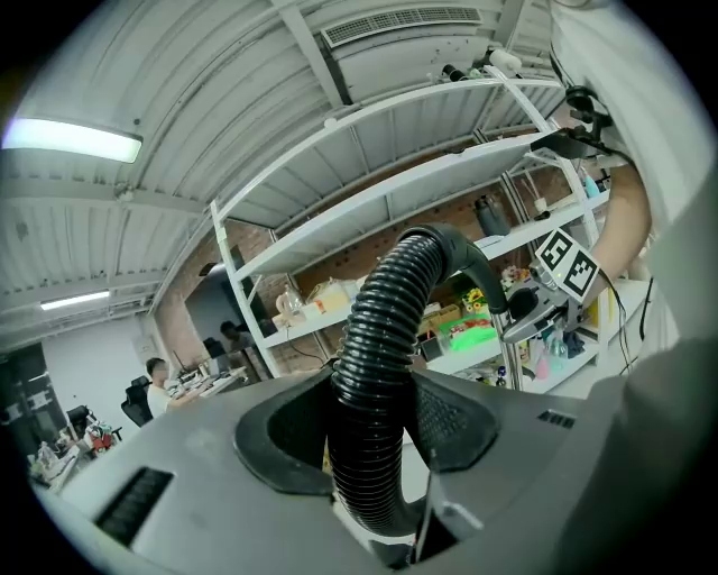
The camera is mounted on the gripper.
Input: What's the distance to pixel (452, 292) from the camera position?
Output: 123.3 cm.
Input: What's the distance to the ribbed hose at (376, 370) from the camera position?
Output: 8.7 cm.
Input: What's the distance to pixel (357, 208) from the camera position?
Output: 68.6 cm.
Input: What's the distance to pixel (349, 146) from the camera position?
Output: 83.2 cm.
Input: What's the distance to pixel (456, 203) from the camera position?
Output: 116.7 cm.
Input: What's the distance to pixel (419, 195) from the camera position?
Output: 93.4 cm.
